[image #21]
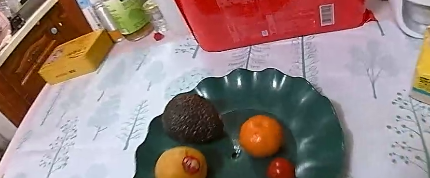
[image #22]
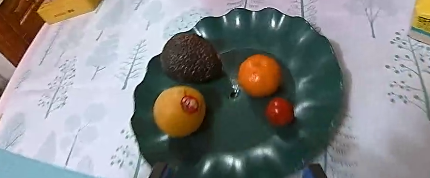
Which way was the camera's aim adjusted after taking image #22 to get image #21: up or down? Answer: up
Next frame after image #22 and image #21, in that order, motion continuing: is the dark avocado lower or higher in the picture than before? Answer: lower
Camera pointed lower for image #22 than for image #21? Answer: yes
